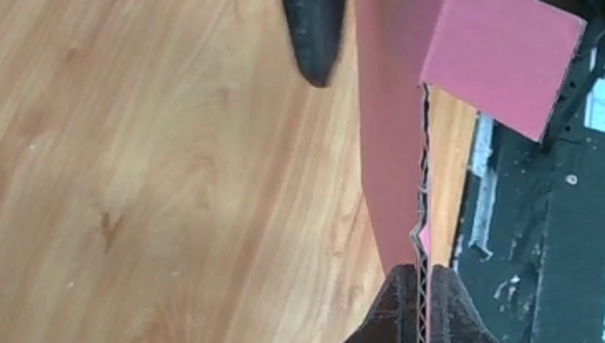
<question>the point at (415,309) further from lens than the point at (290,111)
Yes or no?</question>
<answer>no</answer>
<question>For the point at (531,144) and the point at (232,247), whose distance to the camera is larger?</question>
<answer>point at (531,144)</answer>
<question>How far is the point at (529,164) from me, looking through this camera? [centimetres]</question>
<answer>50.2</answer>
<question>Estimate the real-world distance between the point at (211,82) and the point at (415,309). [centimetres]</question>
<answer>37.4</answer>
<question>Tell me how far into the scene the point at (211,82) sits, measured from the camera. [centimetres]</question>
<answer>47.4</answer>
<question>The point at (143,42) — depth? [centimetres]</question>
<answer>47.3</answer>
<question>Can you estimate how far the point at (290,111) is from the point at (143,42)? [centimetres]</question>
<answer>10.0</answer>
